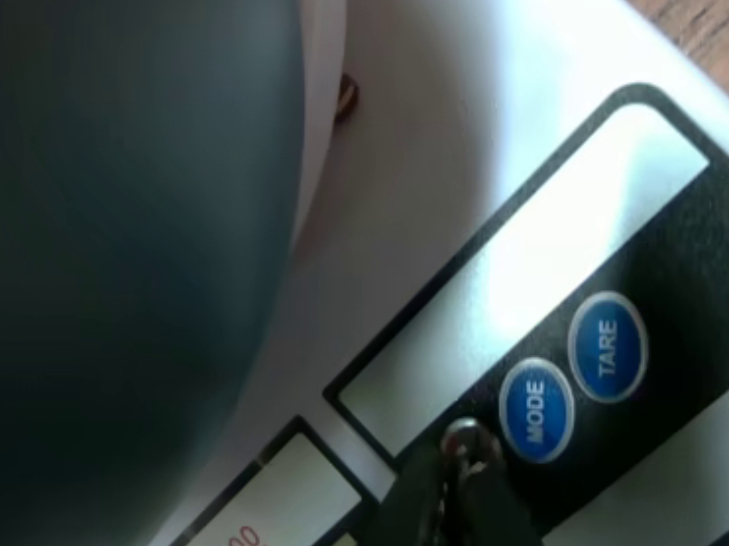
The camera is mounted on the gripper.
Tell me if point column 672, row 438 is beyond 50 millimeters from the camera.
(A) No
(B) Yes

(B)

Tell me if point column 505, row 10 is beyond 200 millimeters from the camera.
(A) No
(B) Yes

(A)

Tell me if point column 456, row 250 is beyond 61 millimeters from the camera.
(A) No
(B) Yes

(B)

Tell me if point column 327, row 391 is beyond 200 millimeters from the camera.
(A) Yes
(B) No

(B)

Tell me if point column 612, row 511 is beyond 200 millimeters from the camera.
(A) No
(B) Yes

(A)

Tell me if point column 700, row 34 is beyond 70 millimeters from the camera.
(A) No
(B) Yes

(B)

